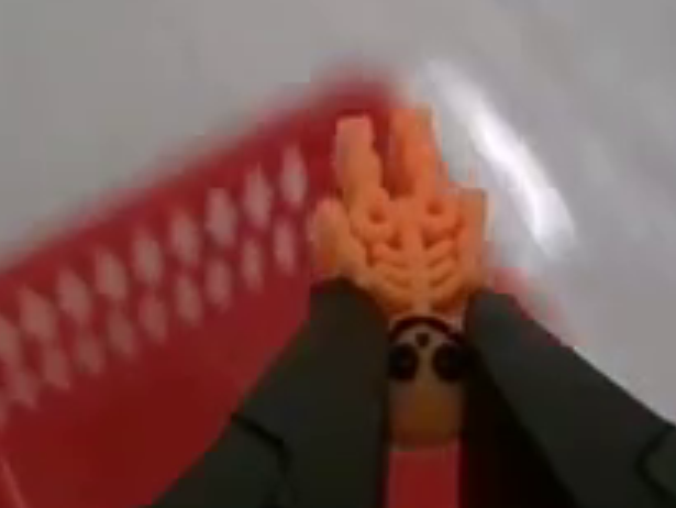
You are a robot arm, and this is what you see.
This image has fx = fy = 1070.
**Question:** Camera distance of point [361, 466] in inches? Just the number.
**Answer:** 3

**Question:** Find the depth of point [328, 357]. Give it in inches. Just the number.
**Answer:** 3

**Question:** Range to point [136, 110] in inches? Just the number.
**Answer:** 9

